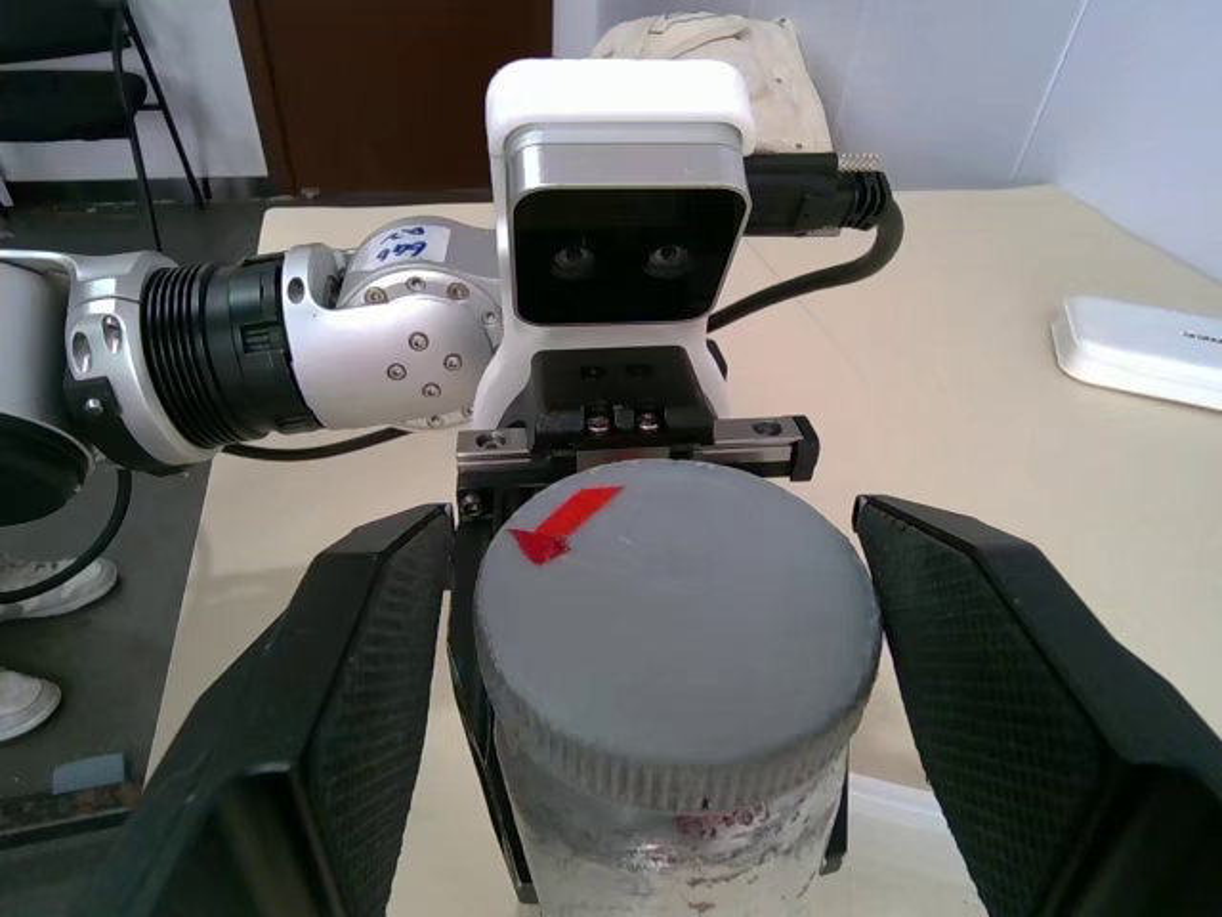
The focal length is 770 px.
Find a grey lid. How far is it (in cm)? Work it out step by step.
Position in the image: (680, 663)
Edges: (478, 636), (879, 636)
Size in the image = 879 - 478 = 401 px
True size ~ 4.5 cm
Distance from the camera = focal length * true size / size in the image = 770 * 4.5 / 401 = 8.6 cm
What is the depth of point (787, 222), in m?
0.158
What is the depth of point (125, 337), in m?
0.211
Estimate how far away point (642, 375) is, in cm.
16.6
